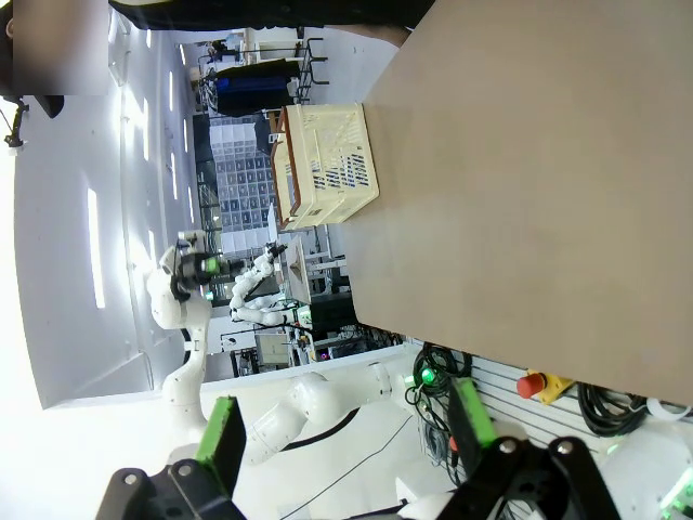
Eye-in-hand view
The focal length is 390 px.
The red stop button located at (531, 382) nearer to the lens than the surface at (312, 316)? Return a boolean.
true

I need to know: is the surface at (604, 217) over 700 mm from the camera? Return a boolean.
false

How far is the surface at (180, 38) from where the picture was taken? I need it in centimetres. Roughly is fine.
Roughly 553 cm from the viewpoint.

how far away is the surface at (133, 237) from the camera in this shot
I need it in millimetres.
Close to 3867 mm.

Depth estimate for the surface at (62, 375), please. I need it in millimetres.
Somewhere near 2258 mm.

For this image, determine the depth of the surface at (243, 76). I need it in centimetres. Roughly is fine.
Roughly 471 cm.

